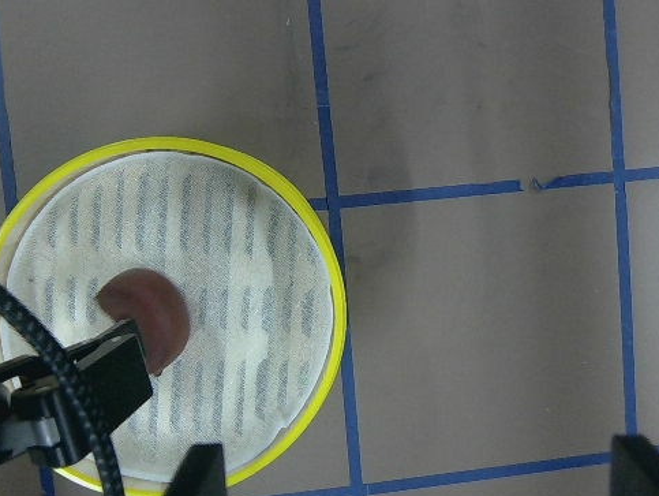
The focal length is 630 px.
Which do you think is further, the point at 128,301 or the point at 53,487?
the point at 53,487

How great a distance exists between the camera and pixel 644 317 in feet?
1.714

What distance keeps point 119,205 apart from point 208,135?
0.108m

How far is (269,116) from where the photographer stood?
495 millimetres

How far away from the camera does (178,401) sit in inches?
17.03

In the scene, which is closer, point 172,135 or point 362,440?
point 172,135

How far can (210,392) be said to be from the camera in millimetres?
432

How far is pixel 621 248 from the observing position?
51.5cm

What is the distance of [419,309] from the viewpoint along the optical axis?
51.7 cm

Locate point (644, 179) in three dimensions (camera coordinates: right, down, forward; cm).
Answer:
(26.3, -5.7, 50.8)

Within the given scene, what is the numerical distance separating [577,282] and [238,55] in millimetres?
332

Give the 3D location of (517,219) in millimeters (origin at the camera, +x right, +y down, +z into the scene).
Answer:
(155, -23, 510)

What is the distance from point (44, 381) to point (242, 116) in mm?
293

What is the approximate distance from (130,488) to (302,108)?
293mm

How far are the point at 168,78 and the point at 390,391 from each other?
0.306 meters

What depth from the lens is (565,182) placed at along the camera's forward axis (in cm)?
50.7

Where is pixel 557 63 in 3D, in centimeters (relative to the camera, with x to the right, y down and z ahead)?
(18.5, -15.0, 49.5)

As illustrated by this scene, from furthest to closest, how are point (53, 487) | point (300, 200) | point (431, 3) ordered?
point (53, 487) > point (431, 3) > point (300, 200)

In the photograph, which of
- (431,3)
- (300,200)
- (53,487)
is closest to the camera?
(300,200)

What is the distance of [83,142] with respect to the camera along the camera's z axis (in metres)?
0.494

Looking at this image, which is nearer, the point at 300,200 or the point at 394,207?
the point at 300,200

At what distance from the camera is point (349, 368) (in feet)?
1.712

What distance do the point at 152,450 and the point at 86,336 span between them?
86mm
